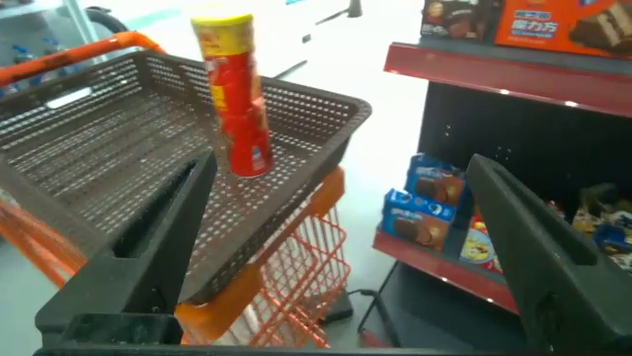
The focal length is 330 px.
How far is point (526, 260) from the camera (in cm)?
9.5
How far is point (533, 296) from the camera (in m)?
0.092
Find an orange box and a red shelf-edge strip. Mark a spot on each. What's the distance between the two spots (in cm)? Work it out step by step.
Orange box: at (574, 26), depth ≈ 39.1 cm
Red shelf-edge strip: at (589, 90), depth ≈ 37.1 cm
Gap in the image plane ≈ 8.2 cm
Depth gap = 39.1 − 37.1 = 2.0 cm
Total distance = √(gap in the image plane² + depth gap²) = √(8.2² + 2.0²) = 8.4 cm
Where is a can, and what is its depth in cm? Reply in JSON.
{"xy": [222, 29], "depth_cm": 30.9}
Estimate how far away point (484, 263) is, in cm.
62.6
